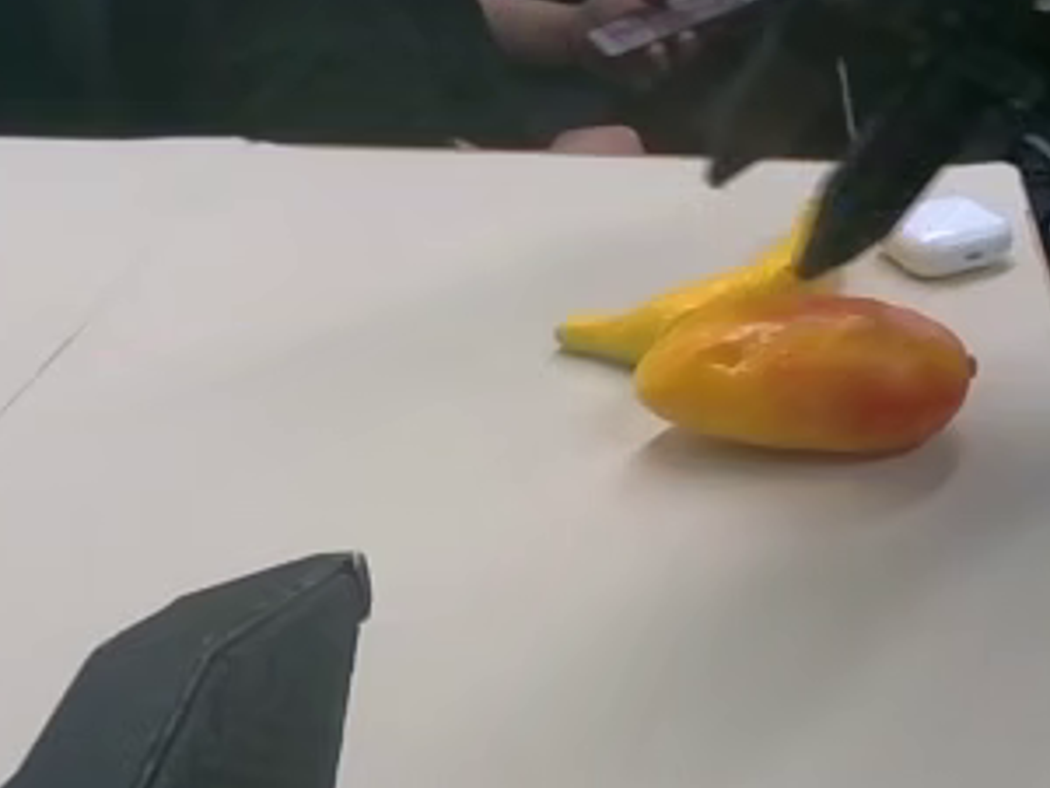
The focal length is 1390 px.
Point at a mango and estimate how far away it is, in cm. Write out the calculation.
Pixel: (799, 369)
Edge pixels: (643, 361), (967, 383)
Span in the image = sqrt((967 - 643)^2 + (383 - 361)^2) = 325 px
True span ≈ 10.5 cm
Depth = focal length * true span / span in the image = 1390 * 10.5 / 325 = 44.9 cm
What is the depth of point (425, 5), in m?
0.959
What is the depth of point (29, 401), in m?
0.490
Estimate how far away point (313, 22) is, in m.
0.913
